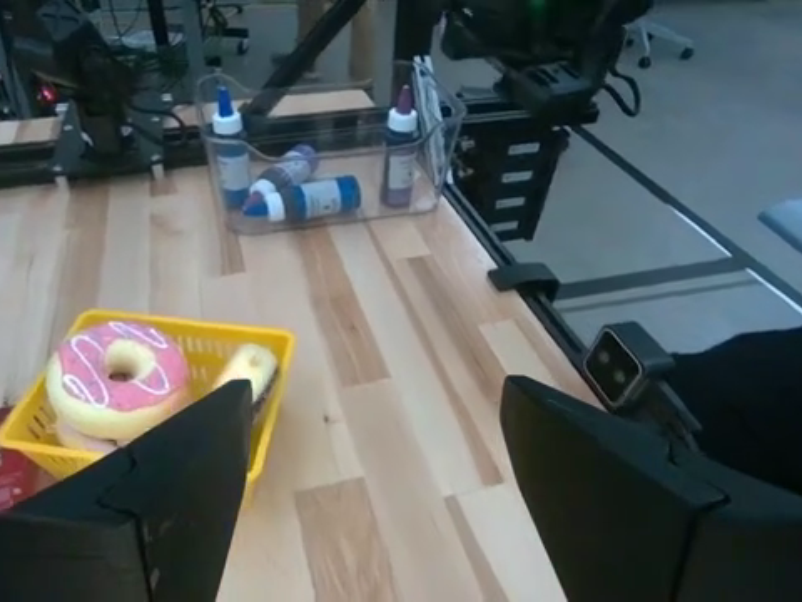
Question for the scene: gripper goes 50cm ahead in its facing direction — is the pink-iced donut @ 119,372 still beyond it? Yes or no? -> No.
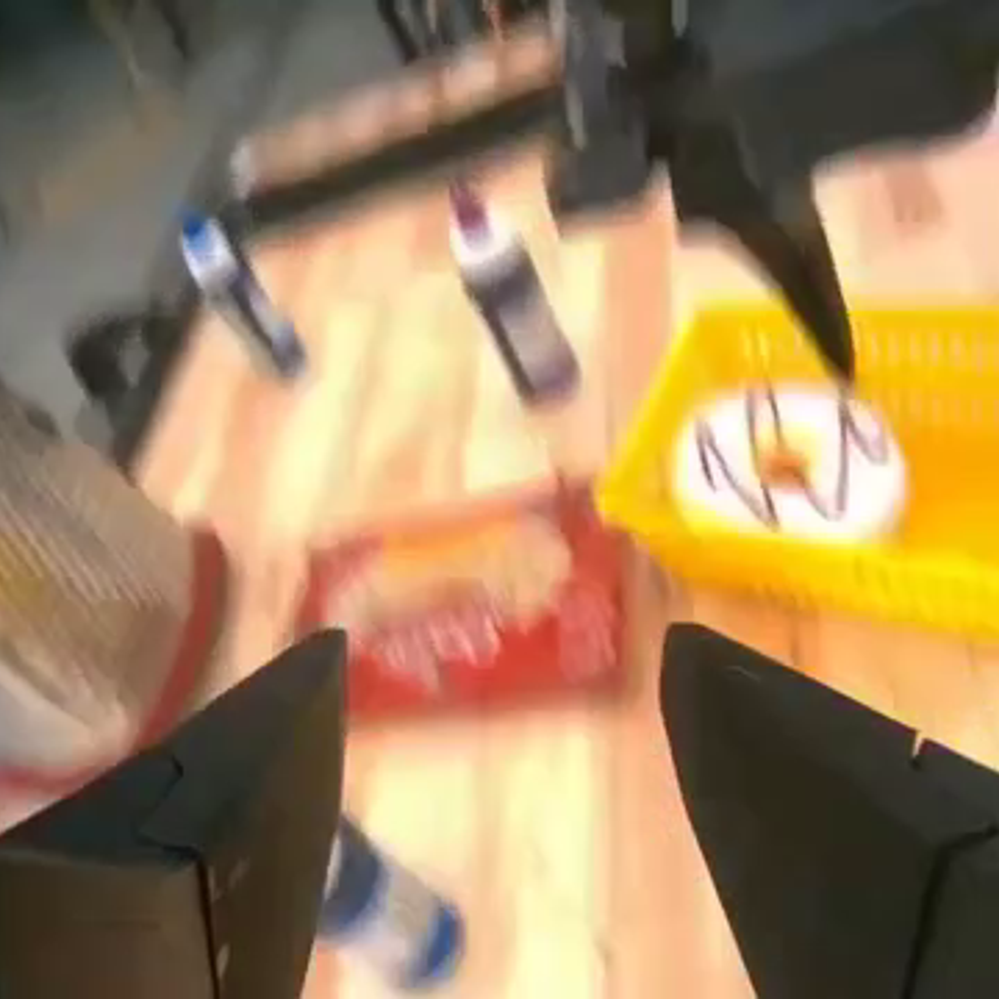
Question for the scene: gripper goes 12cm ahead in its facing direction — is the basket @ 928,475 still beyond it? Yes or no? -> Yes.
